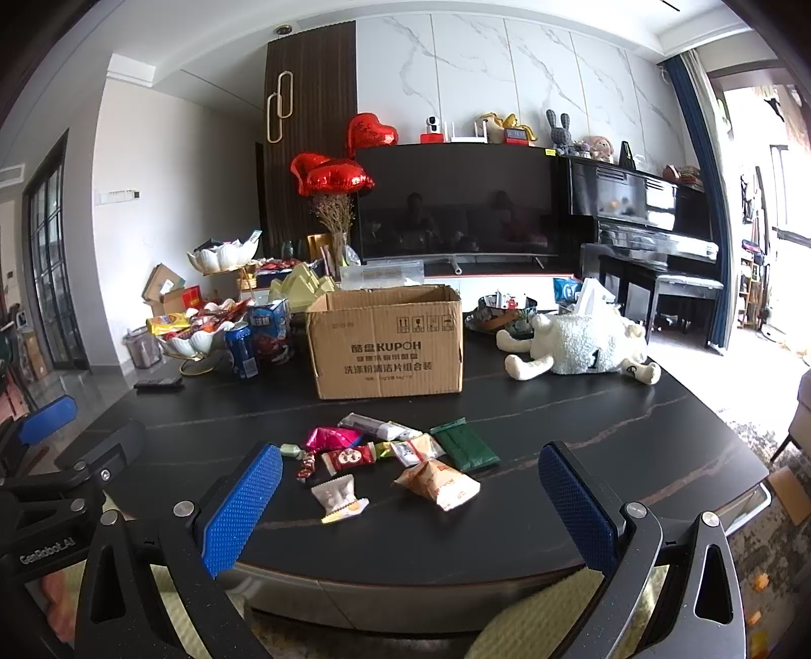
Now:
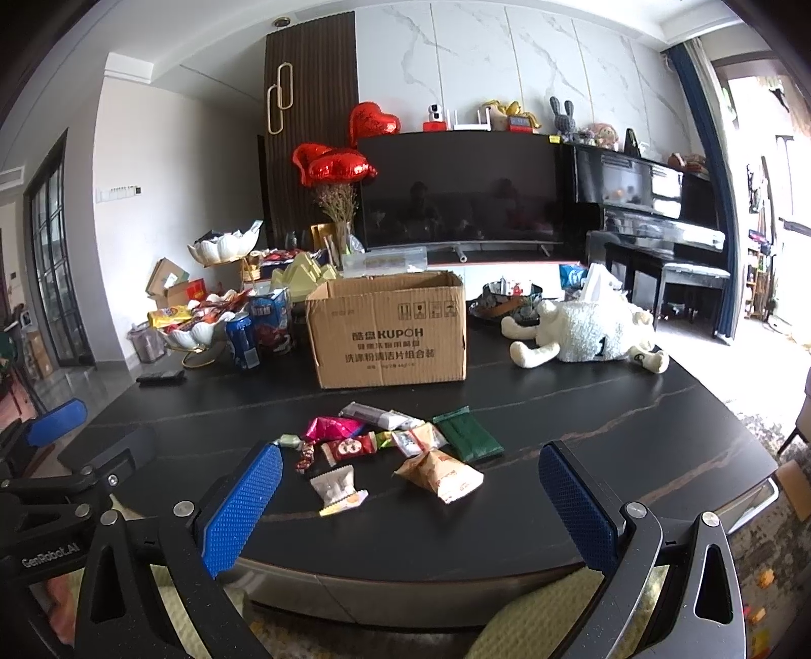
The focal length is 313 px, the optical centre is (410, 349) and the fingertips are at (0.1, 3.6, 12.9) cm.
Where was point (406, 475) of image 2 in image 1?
[405, 484]
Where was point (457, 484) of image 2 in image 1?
[455, 493]
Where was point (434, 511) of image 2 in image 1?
[433, 518]
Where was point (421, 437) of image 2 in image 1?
[419, 447]
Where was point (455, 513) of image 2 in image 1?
[454, 520]
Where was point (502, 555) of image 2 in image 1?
[500, 560]
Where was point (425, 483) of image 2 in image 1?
[424, 491]
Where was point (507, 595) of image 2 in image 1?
[505, 599]
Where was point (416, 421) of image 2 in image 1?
[414, 432]
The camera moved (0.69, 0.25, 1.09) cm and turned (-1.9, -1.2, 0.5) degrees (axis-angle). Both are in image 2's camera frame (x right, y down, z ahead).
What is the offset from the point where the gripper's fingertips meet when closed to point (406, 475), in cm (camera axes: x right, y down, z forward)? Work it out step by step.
Match in image 1: (405, 484)
Lens distortion: small
Corrected for the turn = (405, 484) rotated by (1.9, 1.2, -0.5) degrees = (413, 472)
Shift in x = 413 - 406 = 7 px, too small to triangulate
Estimated depth ~ 29.7 cm
Right of the camera ~ -0.4 cm
Down from the camera ~ 12.7 cm
From the fingertips = (right, down, depth) - fingertips = (-0.4, 12.7, 29.7) - (0.1, 3.6, 12.9) = (-0.5, 9.1, 16.8) cm
Between the fingers? no
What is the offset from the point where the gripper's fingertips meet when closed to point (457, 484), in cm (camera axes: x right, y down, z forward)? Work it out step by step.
Match in image 1: (455, 493)
Lens distortion: small
Corrected for the turn = (455, 493) rotated by (1.9, 1.2, -0.5) degrees = (462, 481)
Shift in x = 462 - 457 = 5 px, too small to triangulate
Estimated depth ~ 27.5 cm
Right of the camera ~ 4.5 cm
Down from the camera ~ 12.9 cm
From the fingertips = (right, down, depth) - fingertips = (4.5, 12.9, 27.5) - (0.1, 3.6, 12.9) = (4.4, 9.3, 14.6) cm
Between the fingers? no
